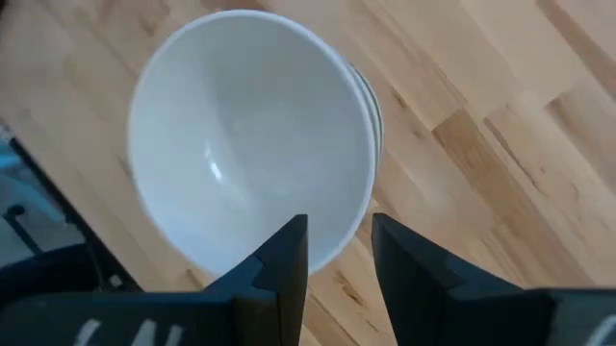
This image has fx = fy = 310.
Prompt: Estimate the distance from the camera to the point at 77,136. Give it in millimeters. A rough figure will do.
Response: 433 mm

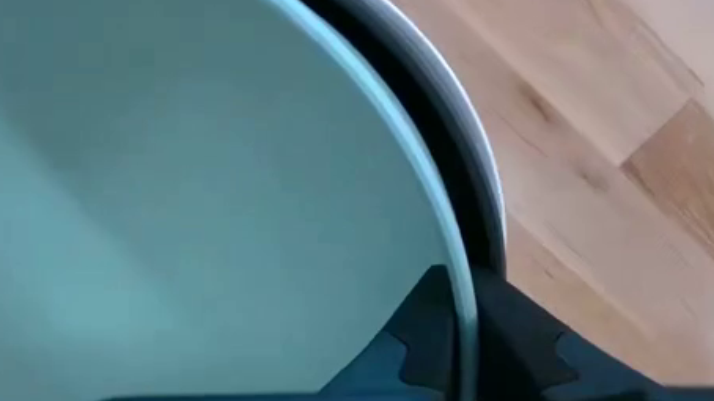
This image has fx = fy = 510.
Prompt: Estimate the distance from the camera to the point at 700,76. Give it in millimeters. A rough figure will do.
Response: 182 mm

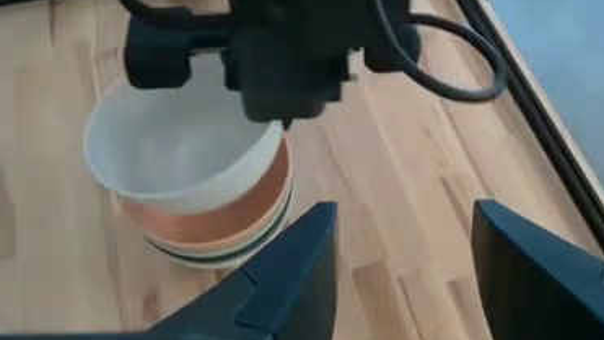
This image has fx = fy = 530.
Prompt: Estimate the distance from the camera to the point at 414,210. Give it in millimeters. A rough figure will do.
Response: 594 mm

